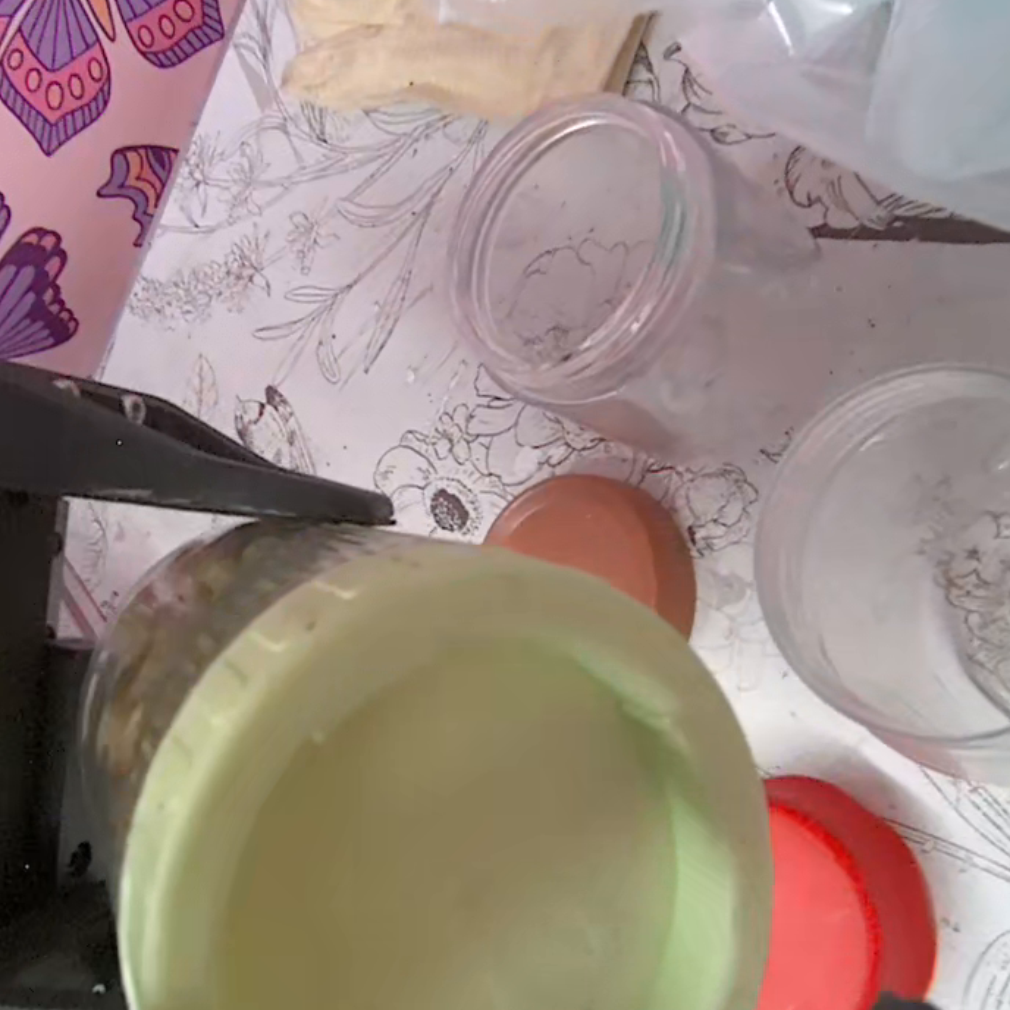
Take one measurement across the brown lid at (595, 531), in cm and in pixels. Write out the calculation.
Actual size ≈ 6.9 cm
Edges: (520, 496), (695, 578)
Size in the image = √((695 − 520)² + (578 − 496)²) = 193 px
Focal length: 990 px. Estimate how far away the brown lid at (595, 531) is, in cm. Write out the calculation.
Depth = focal length × actual size / size in the image = 990 × 6.9 / 193 = 35.4 cm
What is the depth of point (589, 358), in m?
0.261
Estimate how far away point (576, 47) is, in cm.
40.7
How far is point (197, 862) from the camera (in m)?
0.104
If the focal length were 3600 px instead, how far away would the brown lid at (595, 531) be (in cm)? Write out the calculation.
Depth = focal length × actual size / size in the image = 3600 × 6.9 / 193 = 128.7 cm
